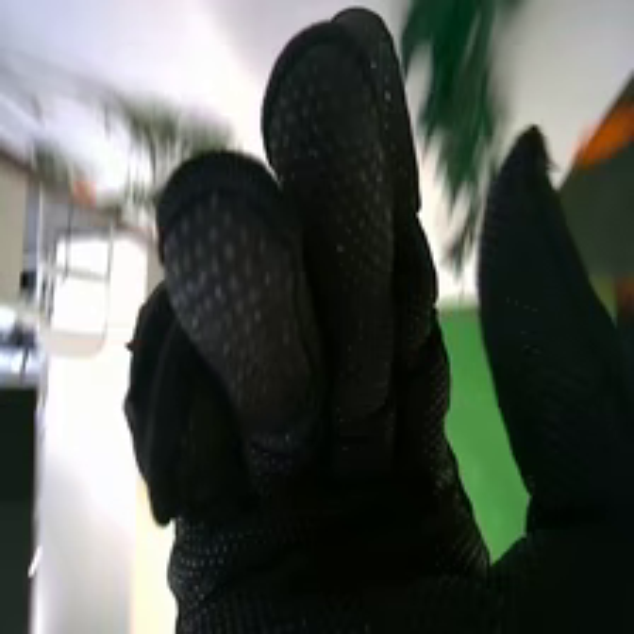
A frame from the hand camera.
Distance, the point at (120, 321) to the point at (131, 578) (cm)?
125.9 cm

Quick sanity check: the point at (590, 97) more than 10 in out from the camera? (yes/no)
no

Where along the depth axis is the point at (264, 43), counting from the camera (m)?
0.127 m

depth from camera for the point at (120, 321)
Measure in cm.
287.9 cm

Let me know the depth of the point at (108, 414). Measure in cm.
282.3 cm

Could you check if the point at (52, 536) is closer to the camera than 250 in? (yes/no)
yes

